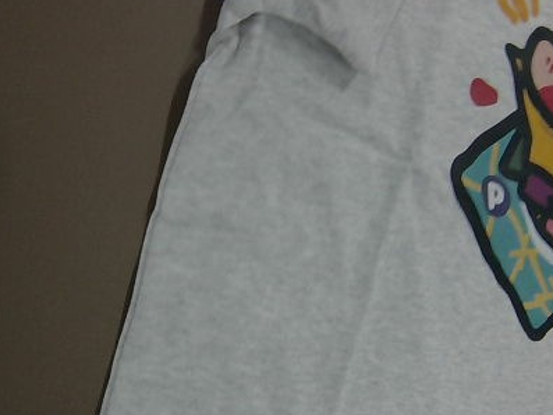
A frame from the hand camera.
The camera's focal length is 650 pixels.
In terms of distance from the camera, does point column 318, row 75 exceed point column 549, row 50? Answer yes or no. no
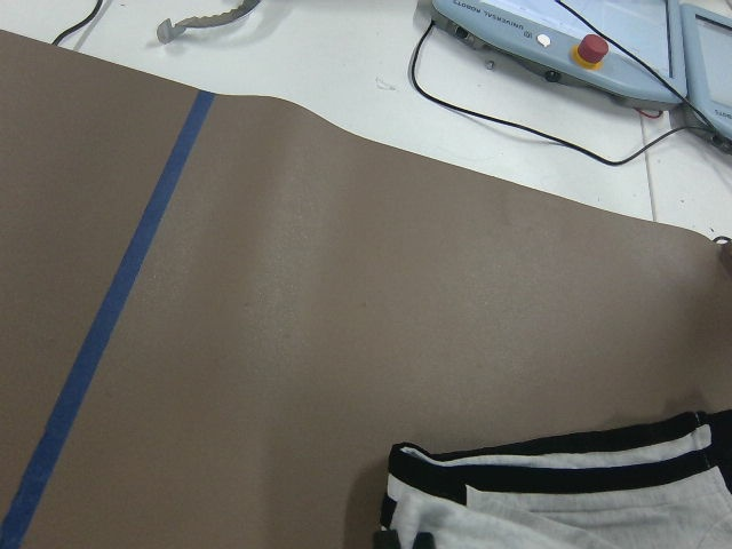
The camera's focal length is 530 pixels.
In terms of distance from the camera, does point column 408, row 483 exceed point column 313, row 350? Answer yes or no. no
